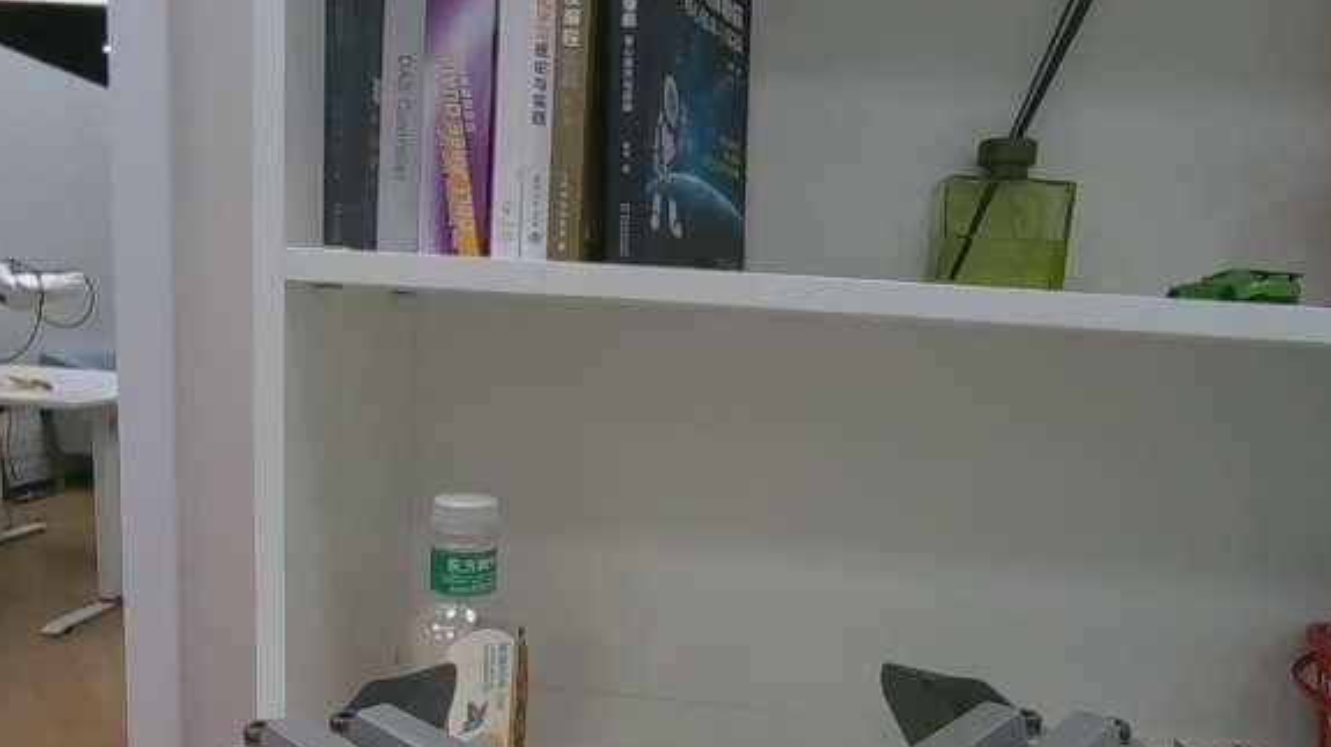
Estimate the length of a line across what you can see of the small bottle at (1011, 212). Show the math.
Physical span ≈ 8.9 cm
Edges: (935, 207), (1069, 217)
Span in the image = sqrt((1069 - 935)^2 + (217 - 207)^2) = 134 px
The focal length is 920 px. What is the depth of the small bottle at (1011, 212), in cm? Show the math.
Depth = focal length * physical span / span in the image = 920 * 8.9 / 134 = 61.1 cm
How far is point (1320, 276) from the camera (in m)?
0.65
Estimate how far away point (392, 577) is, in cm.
70.3
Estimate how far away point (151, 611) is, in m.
0.78
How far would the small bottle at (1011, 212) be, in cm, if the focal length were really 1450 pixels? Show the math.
Depth = focal length * physical span / span in the image = 1450 * 8.9 / 134 = 96.3 cm
